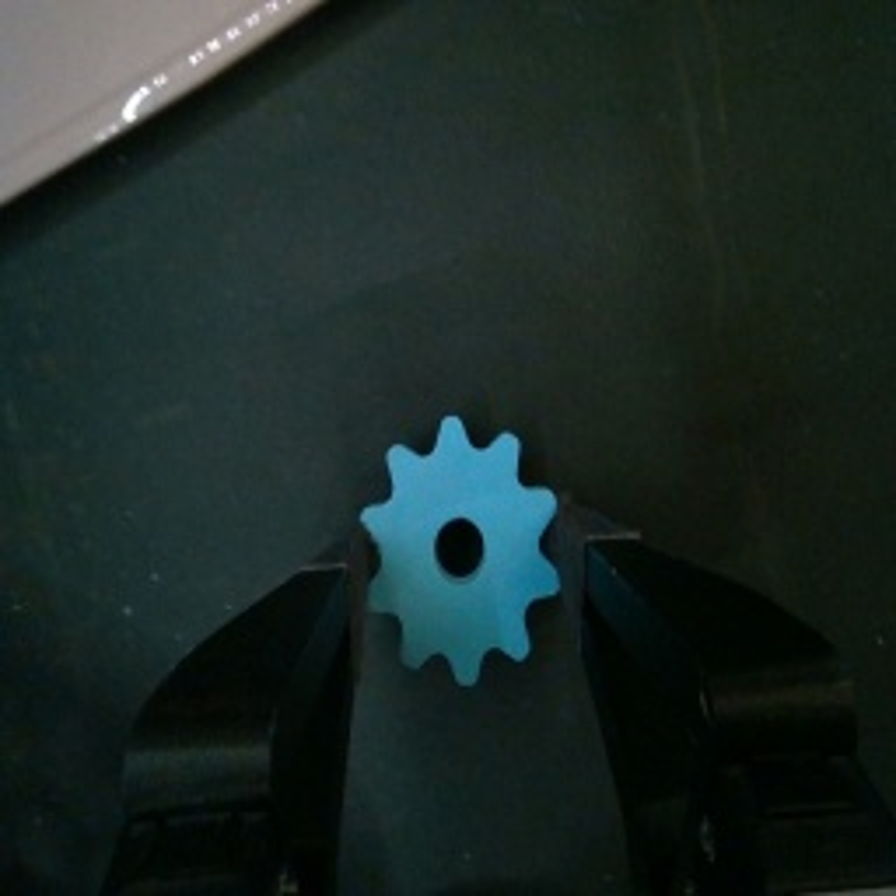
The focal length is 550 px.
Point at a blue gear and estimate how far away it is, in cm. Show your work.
Location: (460, 617)
Edge pixels: (384, 554), (538, 547)
Span in the image = sqrt((538 - 384)**2 + (554 - 547)**2) = 154 px
Physical span ~ 3.8 cm
Depth = focal length * physical span / span in the image = 550 * 3.8 / 154 = 13.6 cm
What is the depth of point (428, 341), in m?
0.15
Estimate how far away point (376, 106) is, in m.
0.15
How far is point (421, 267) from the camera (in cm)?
15.0
